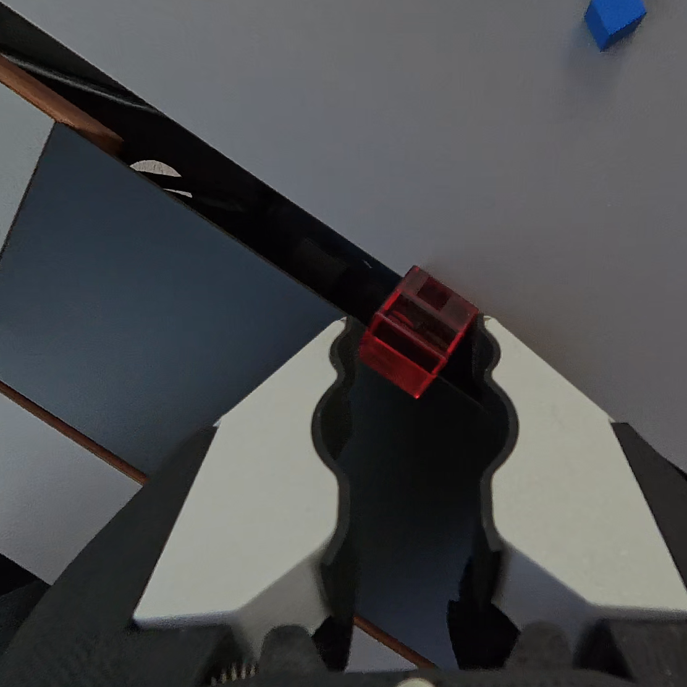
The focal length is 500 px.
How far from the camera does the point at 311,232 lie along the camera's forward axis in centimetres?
16.5

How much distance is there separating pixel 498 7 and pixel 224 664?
0.162 m

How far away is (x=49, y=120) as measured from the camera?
17.8 centimetres

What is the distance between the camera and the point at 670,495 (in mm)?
70

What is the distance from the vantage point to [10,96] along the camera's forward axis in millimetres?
180

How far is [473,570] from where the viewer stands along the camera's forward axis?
167 millimetres

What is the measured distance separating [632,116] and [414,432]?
0.114m

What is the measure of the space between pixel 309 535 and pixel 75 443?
6.12 inches

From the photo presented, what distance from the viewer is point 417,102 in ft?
0.479

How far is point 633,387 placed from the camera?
0.466ft

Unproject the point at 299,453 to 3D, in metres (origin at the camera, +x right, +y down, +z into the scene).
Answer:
(-0.006, 0.020, 0.089)

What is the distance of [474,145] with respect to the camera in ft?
0.471

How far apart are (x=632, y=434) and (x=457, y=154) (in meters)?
0.097

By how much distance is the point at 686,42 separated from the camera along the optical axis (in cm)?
12.4

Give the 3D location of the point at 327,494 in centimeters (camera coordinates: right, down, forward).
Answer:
(-0.2, 2.4, 8.0)

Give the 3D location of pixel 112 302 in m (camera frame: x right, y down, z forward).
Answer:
(-0.075, -0.013, 0.185)
